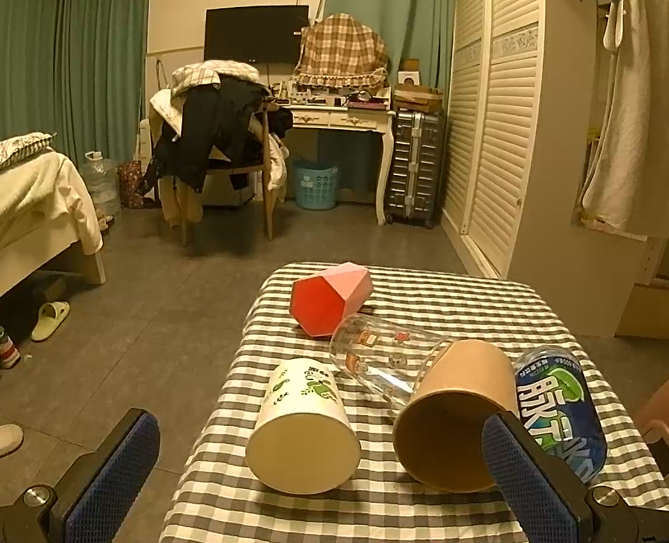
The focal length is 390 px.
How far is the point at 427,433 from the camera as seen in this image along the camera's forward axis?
0.255 metres

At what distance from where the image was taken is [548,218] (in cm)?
118.3

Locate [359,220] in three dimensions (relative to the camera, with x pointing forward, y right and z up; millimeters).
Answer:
(2450, 158, 320)

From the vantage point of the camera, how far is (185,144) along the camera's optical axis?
1.500 metres

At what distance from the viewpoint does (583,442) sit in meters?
0.198

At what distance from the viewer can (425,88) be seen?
2222 mm

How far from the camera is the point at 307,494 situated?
22.8 cm

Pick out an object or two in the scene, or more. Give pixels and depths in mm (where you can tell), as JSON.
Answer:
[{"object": "pink faceted cup", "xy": [329, 299], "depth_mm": 382}, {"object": "crushed blue plastic bottle", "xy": [564, 407], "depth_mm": 223}, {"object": "brown paper cup", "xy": [452, 417], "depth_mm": 277}, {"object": "clear glass", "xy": [385, 359]}]

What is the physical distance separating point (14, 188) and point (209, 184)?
149.2 centimetres

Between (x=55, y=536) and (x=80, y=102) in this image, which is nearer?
(x=55, y=536)

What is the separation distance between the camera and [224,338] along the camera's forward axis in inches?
48.47

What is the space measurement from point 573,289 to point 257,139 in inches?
60.32

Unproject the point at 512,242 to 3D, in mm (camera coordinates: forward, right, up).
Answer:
(1259, 616, 109)

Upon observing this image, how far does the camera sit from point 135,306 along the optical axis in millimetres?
1358

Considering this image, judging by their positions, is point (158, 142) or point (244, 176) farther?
point (244, 176)

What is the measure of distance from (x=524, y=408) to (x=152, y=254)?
6.213ft

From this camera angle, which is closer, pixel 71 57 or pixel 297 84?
pixel 297 84

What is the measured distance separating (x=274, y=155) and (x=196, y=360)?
1130 millimetres
